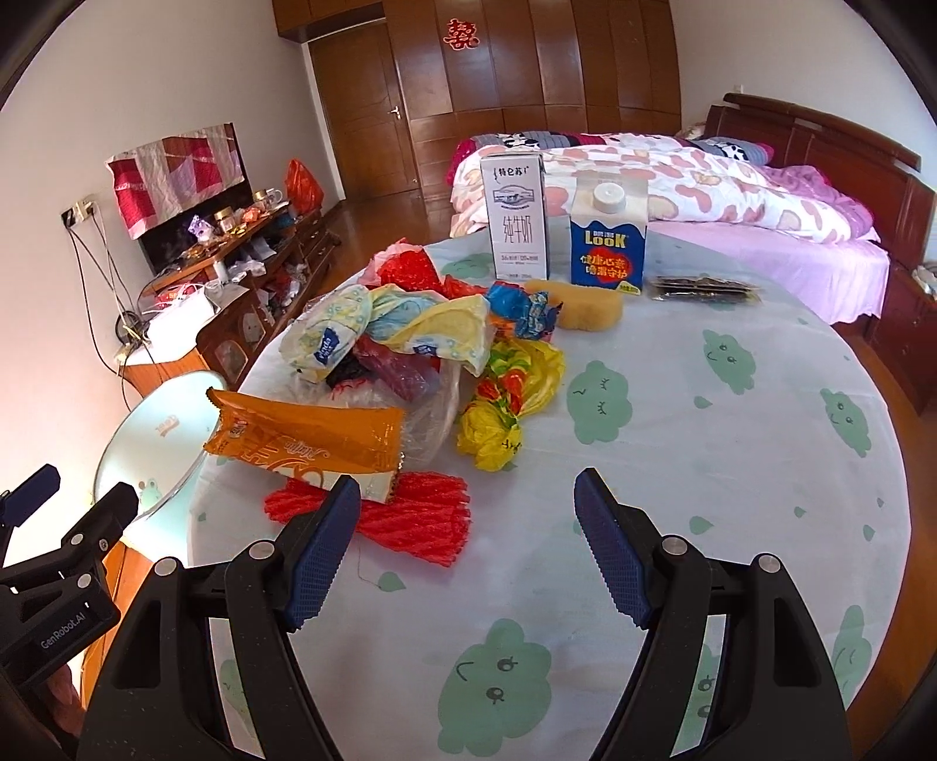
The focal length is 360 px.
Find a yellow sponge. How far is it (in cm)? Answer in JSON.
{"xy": [585, 308], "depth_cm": 27.0}
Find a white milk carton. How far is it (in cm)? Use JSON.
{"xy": [516, 217], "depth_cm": 31.6}
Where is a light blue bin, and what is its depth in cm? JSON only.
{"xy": [158, 439], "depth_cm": 35.4}
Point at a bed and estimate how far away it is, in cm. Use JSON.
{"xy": [674, 180], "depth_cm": 81.9}
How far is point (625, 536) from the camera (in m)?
0.076
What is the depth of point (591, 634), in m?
0.124
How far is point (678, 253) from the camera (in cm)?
35.7
